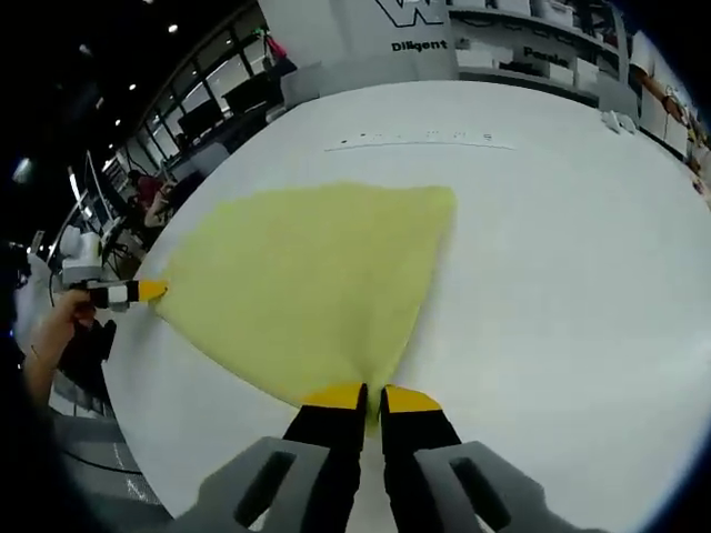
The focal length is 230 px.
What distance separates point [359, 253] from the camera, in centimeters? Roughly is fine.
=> 18
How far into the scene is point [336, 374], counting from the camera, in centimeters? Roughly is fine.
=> 13
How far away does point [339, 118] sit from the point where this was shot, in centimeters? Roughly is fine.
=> 46
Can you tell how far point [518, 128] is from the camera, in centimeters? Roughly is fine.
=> 27
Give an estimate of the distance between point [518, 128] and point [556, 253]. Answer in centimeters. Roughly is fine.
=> 28
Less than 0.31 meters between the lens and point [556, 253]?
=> Yes.
